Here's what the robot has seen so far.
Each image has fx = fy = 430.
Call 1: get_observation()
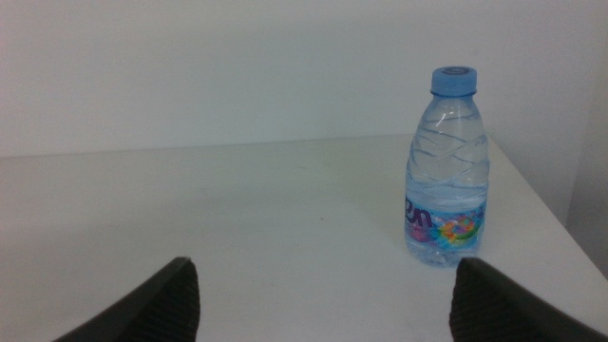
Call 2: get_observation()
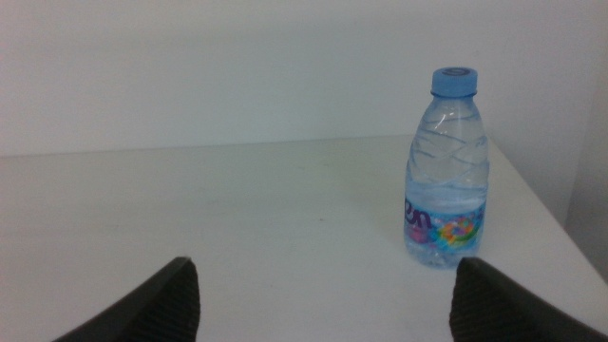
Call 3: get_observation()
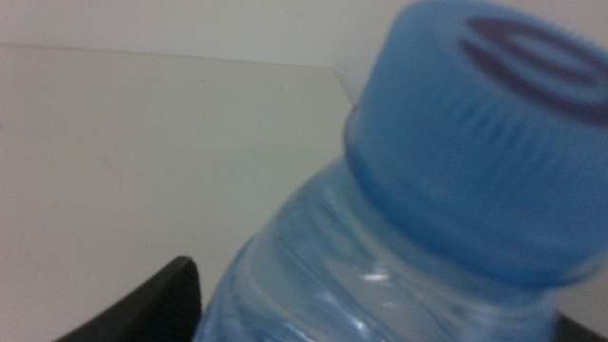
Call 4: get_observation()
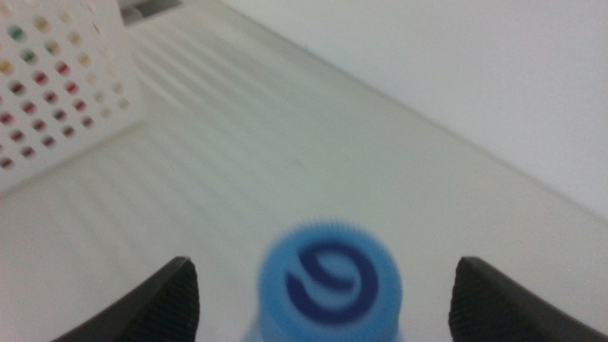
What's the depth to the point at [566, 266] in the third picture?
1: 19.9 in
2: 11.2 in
2
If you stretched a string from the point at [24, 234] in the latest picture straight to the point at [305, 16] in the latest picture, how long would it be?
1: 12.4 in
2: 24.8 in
1
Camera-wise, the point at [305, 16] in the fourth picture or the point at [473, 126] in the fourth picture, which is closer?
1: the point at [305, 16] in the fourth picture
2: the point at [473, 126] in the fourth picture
2
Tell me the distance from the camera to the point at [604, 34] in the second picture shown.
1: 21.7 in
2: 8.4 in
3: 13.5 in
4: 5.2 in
1
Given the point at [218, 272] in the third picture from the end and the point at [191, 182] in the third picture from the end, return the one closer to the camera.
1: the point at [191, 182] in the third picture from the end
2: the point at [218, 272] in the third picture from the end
2
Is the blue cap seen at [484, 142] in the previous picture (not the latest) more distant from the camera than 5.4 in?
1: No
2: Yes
2
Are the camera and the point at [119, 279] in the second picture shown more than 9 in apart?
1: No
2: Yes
2
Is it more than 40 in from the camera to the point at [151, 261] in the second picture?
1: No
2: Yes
1
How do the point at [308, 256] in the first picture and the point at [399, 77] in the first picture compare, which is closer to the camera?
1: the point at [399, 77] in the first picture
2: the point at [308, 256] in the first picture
2
